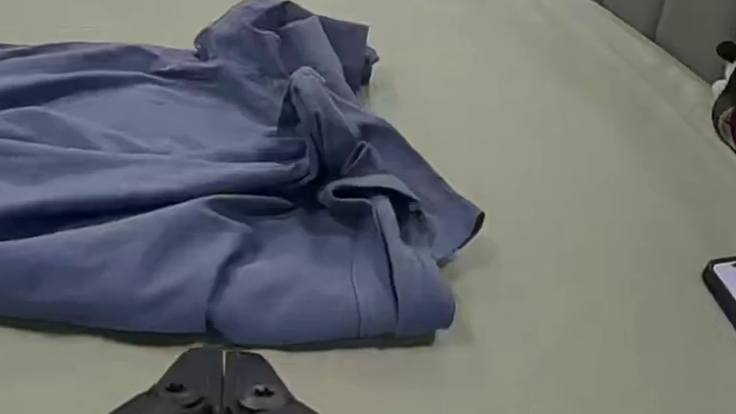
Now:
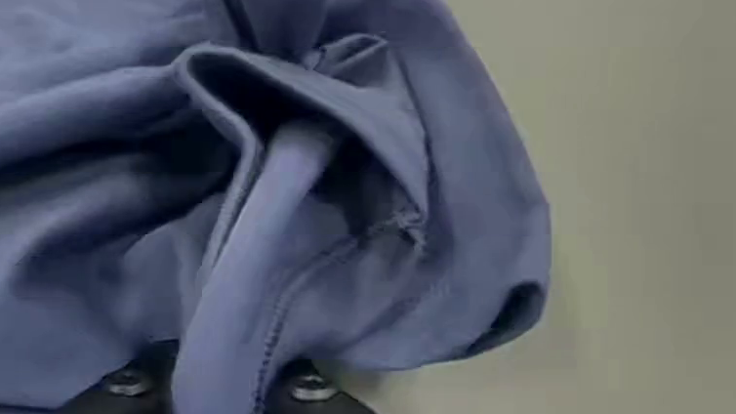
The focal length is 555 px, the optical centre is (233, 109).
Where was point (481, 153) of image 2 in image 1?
[413, 186]
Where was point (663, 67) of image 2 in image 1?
[535, 166]
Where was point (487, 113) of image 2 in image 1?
[415, 171]
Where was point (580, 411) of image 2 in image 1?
[475, 299]
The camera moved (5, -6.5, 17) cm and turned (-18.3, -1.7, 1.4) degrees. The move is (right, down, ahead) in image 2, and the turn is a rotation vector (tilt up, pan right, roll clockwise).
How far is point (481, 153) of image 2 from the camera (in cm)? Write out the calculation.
Match in image 1: (413, 186)
Lens distortion: too large to triangulate
Depth by eye ≈ 12.3 cm
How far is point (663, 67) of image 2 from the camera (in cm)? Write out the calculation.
Match in image 1: (535, 166)
Lens distortion: too large to triangulate
Depth by eye ≈ 19.7 cm
